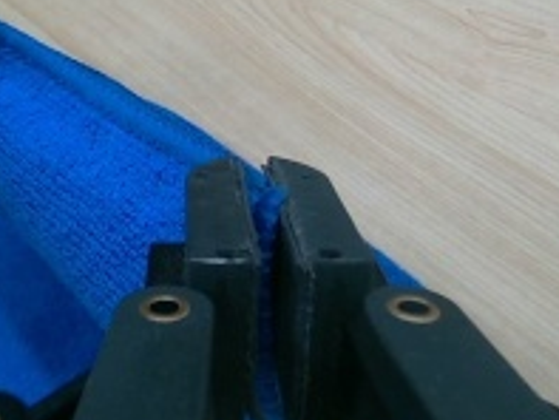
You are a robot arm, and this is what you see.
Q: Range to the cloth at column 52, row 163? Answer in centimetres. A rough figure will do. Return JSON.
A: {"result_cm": 12}
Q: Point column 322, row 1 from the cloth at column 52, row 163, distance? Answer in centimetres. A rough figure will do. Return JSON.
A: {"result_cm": 22}
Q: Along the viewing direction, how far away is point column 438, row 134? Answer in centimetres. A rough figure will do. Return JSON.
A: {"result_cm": 25}
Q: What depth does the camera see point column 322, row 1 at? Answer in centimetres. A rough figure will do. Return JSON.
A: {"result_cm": 32}
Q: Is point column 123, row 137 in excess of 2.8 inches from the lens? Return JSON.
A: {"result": true}
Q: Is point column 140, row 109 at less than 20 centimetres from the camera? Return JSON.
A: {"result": true}
